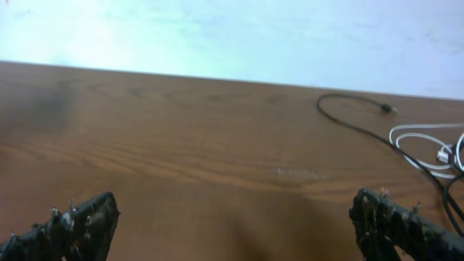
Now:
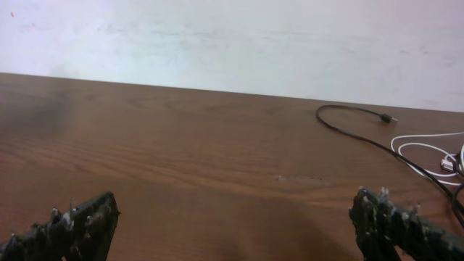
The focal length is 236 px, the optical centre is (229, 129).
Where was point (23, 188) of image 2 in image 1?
[35, 183]
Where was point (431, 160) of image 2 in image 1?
[427, 152]
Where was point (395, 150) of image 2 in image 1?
[393, 141]
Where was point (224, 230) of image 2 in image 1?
[226, 224]
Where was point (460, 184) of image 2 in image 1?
[453, 177]
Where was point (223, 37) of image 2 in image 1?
[224, 24]
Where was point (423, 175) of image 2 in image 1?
[418, 168]
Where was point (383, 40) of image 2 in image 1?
[388, 28]
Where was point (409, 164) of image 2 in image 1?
[405, 157]
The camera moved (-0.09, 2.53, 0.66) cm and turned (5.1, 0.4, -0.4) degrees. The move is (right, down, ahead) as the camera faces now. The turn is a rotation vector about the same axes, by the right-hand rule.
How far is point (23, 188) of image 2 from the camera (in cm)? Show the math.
Match in image 1: (35, 183)
Lens distortion: small
With the camera's turn undone = (35, 183) rotated by (-5.1, -0.4, 0.4) degrees = (27, 205)
Shift in y = 205 − 188 = 17 px
Pixels from centre = 205 − 129 = 76 px
Depth = (focal length × move down − pixels from centre × move ahead) / shift = (236 × 2.53 − 76 × 0.66) / 17 = (597.08 − 50.16) / 17 = 546.92 / 17 = 32.2 cm
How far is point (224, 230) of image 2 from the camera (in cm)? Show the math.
Match in image 1: (226, 224)
Lens distortion: small
With the camera's turn undone = (226, 224) rotated by (-5.1, -0.4, 0.4) degrees = (223, 249)
Shift in y = 249 − 230 = 19 px
Pixels from centre = 249 − 129 = 120 px
Depth = (focal length × move down − pixels from centre × move ahead) / shift = (236 × 2.53 − 120 × 0.66) / 19 = (597.08 − 79.2) / 19 = 517.88 / 19 = 27.3 cm
